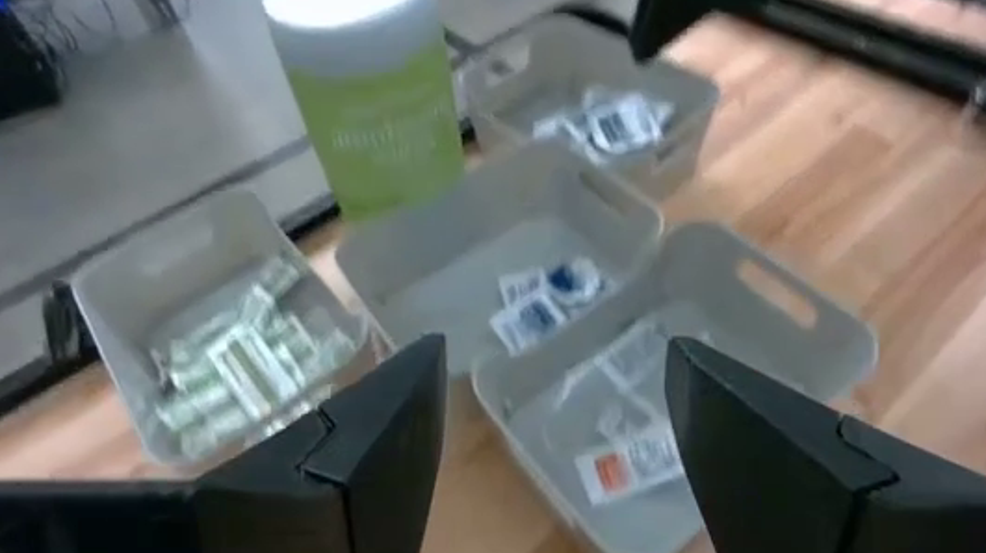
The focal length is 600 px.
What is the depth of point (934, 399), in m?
0.378
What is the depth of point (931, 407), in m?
0.375
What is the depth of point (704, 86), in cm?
48.8
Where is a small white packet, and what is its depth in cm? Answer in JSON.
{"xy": [628, 464], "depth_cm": 36.1}
